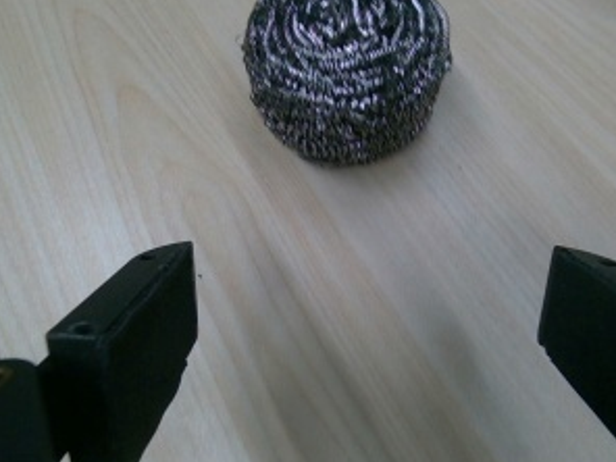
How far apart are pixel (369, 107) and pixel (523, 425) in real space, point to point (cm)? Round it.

9 centimetres

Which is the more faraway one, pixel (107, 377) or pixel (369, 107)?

pixel (369, 107)

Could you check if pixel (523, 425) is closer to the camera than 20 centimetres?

yes

